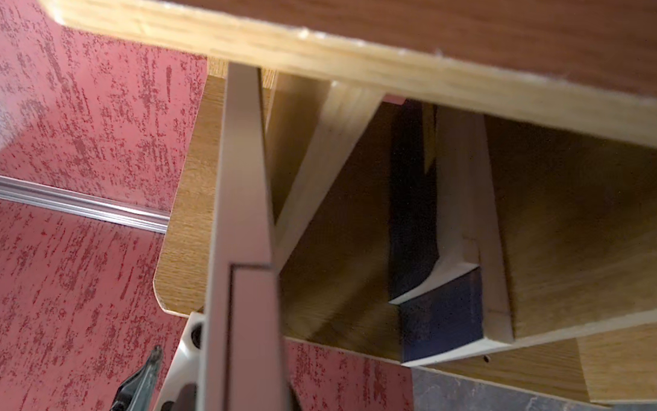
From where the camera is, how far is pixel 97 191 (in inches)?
29.25

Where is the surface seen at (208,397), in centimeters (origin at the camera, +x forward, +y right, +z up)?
(6.0, -1.8, -2.7)

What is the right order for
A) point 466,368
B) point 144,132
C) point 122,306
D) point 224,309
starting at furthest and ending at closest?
point 122,306 → point 144,132 → point 466,368 → point 224,309

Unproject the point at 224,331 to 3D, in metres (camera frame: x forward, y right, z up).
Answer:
(0.068, -0.018, -0.020)

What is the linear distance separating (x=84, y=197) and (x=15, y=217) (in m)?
0.147

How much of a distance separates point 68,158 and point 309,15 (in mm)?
750

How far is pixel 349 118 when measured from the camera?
10.1cm

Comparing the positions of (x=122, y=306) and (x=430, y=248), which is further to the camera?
(x=122, y=306)

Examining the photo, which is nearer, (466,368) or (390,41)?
(390,41)

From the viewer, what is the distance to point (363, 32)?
0.075 m

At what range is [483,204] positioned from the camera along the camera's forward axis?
11.48 inches

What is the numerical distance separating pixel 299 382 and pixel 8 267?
0.587 metres

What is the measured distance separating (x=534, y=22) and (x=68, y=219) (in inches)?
34.85

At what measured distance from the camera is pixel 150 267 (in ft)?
2.496

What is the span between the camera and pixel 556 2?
0.081 metres

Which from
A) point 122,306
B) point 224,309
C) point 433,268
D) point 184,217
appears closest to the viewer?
point 224,309

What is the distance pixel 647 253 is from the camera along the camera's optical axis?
20.3cm

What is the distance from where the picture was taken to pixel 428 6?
7.8cm

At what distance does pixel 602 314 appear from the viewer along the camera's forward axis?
0.218 m

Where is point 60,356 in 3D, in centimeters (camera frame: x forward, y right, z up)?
(63.5, -46.3, -24.9)

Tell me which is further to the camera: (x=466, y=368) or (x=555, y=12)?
(x=466, y=368)

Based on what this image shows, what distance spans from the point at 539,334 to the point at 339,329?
0.158m
